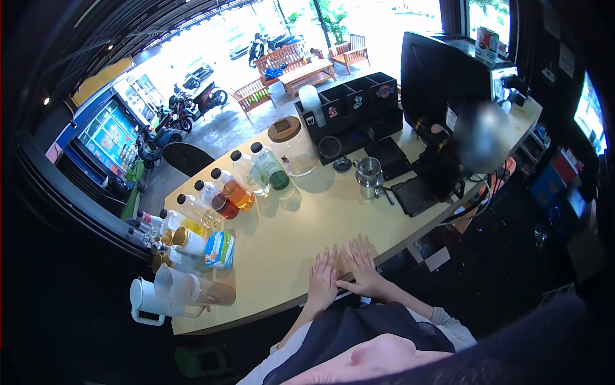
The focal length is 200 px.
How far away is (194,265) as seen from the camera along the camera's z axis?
2.165 feet

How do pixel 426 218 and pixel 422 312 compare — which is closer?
pixel 422 312

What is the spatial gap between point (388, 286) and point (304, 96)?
0.644 m

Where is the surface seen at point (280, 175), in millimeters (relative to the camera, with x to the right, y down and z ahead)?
(-124, -95, 780)

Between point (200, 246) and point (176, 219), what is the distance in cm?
16.9

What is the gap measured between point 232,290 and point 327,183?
0.543 meters

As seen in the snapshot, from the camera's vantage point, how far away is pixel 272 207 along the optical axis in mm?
773

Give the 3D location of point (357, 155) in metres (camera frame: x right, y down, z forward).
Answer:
(0.187, -0.173, 0.772)

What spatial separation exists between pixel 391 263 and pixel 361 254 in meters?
0.850

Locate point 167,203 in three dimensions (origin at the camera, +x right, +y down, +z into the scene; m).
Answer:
(-0.893, 0.030, 0.984)

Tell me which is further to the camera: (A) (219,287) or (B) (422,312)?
(A) (219,287)

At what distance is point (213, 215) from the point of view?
2.604 ft

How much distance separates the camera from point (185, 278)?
463 mm

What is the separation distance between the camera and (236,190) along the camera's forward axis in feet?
2.392

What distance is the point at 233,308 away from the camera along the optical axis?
0.602 m

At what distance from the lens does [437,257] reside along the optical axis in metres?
0.997

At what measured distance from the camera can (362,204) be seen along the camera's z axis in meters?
0.677

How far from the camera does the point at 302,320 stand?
0.428m

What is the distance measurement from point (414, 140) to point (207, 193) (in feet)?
3.011

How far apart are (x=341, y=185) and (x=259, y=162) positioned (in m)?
0.322

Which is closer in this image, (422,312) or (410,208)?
(422,312)
